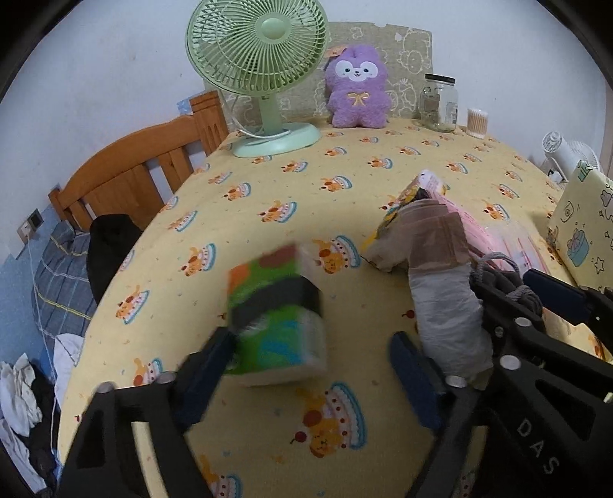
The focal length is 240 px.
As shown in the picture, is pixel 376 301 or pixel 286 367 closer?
pixel 286 367

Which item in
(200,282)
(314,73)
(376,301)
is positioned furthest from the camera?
(314,73)

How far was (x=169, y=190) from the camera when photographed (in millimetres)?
625

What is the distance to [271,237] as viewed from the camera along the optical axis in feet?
0.644

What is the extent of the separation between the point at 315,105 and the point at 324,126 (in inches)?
3.89

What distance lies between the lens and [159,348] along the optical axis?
5.16 inches

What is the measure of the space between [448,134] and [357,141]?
23.9cm

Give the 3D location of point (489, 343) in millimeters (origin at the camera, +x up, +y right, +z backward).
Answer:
(-35, 84, -82)

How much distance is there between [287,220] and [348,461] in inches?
7.43

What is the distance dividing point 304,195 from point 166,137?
540 millimetres

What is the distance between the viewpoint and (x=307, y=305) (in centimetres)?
10.6

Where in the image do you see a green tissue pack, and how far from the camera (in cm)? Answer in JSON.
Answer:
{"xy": [276, 318], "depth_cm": 10.3}

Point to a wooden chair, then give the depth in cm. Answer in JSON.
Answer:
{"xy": [130, 180], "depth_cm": 56.6}

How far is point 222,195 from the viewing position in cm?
26.8

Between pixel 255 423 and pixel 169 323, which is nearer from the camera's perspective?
pixel 255 423

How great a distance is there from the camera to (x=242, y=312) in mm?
116

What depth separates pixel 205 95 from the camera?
0.421 m

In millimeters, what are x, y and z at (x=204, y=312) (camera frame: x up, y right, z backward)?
(-31, -72, -150)

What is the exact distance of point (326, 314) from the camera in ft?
0.457
